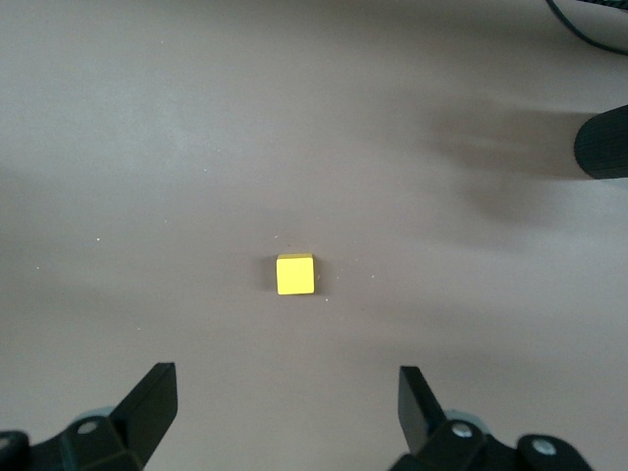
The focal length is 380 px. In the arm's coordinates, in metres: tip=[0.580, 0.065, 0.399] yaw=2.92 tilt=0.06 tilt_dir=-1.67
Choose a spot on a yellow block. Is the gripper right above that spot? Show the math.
Yellow block: pixel (295, 267)
Where the gripper would land: (307, 265)
Offset right in the image: about -0.016 m
Offset up in the image: about -0.002 m
Image right, in the arm's axes = (cos(yaw), sin(yaw)) = (cos(2.92), sin(2.92)) = (-0.976, 0.220)
Image up, in the arm's axes = (-sin(yaw), cos(yaw)) = (-0.220, -0.976)
Move = offset right * image right + offset up * image up = -0.016 * (-0.976, 0.220) + (-0.002) * (-0.220, -0.976) = (0.016, -0.002) m
Target = tip + move = (0.580, 0.065) + (0.016, -0.002) = (0.596, 0.063) m
Length of the move = sqrt(0.016^2 + (-0.002)^2) = 0.016 m
Lined up (within 0.02 m)? 0.016 < 0.02, so yes
